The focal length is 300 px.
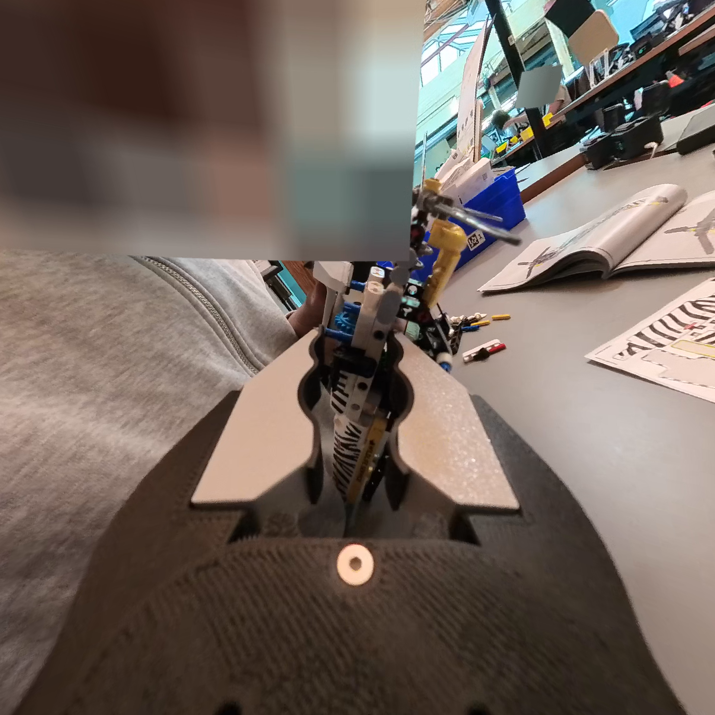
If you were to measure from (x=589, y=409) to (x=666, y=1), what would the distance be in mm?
3085

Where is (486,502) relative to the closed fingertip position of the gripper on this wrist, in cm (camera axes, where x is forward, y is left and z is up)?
(-8.9, -2.7, -4.5)

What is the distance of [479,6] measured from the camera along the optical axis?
14.859 ft

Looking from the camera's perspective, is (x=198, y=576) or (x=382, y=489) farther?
(x=382, y=489)

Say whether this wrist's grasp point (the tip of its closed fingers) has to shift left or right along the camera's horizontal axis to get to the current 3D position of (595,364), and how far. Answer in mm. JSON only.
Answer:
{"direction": "right", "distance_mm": 169}

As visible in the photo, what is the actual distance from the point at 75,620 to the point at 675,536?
0.616ft

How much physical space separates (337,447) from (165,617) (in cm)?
13.6

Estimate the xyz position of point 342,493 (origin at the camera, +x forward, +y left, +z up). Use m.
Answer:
(0.204, 0.010, -0.092)

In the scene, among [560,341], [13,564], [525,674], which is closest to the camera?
[525,674]

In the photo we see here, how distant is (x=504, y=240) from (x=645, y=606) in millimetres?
143

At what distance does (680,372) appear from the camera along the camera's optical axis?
0.565 feet

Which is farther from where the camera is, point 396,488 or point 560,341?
point 560,341

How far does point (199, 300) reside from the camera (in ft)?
0.685

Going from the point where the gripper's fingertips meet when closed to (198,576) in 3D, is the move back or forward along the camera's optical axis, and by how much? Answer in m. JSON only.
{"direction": "back", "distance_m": 0.104}

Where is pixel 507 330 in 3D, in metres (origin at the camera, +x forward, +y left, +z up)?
(0.318, -0.158, 0.028)

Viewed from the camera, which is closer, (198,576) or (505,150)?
(198,576)

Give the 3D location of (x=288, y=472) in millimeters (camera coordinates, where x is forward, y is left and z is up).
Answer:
(69, 16, -26)

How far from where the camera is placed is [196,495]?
0.064 metres

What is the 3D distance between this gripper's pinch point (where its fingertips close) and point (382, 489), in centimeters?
14.4

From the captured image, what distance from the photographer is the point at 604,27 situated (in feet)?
6.088

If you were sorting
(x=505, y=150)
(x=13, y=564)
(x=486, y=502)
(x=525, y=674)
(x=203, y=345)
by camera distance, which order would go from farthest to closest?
(x=505, y=150) → (x=203, y=345) → (x=13, y=564) → (x=486, y=502) → (x=525, y=674)

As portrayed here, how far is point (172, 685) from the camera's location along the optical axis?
0.126ft

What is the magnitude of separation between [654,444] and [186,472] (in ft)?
0.673

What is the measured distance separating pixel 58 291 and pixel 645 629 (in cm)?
28.0

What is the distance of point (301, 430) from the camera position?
0.079 m

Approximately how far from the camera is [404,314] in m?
0.140

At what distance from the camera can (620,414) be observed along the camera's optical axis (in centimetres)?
17.2
